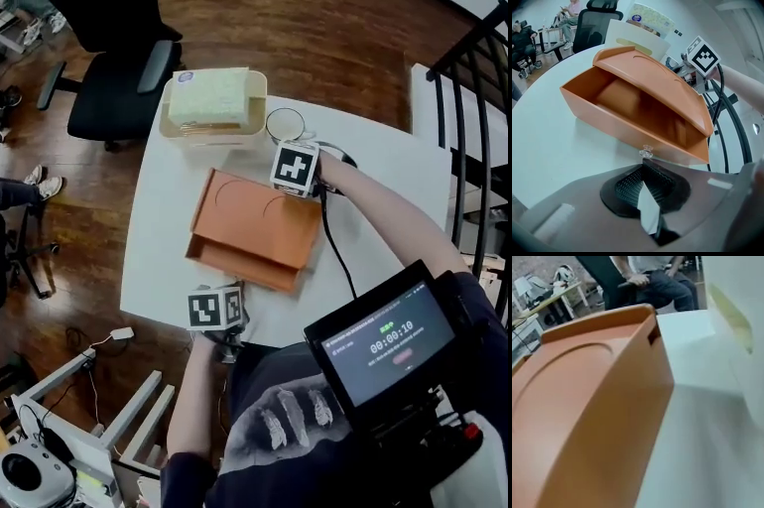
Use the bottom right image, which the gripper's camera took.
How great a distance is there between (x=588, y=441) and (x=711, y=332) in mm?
215

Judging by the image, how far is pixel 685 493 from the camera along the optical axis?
0.335 feet

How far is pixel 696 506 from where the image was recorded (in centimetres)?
9.2

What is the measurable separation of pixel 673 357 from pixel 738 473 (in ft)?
0.517

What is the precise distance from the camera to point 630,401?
12.0 cm

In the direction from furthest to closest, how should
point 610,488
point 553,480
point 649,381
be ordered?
1. point 649,381
2. point 610,488
3. point 553,480

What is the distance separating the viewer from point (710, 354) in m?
0.198

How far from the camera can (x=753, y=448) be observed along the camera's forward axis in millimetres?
104

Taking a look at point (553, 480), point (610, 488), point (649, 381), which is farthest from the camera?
point (649, 381)

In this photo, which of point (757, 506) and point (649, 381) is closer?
point (757, 506)

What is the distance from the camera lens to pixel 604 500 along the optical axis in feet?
0.291

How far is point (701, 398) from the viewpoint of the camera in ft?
0.517

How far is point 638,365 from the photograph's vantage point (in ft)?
0.427

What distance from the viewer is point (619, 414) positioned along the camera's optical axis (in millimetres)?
109

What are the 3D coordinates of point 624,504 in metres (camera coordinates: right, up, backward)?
(-0.014, -0.081, -0.102)

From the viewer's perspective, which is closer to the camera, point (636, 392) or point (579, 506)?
point (579, 506)

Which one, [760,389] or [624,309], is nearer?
[760,389]

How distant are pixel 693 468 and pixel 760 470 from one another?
5.1cm

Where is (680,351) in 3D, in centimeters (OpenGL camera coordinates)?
(5.2, 4.0, -22.2)

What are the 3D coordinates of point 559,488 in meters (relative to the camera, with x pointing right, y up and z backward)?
(-0.039, -0.044, -0.070)

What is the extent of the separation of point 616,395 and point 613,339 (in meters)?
0.053

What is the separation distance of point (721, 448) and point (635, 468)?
0.225 feet
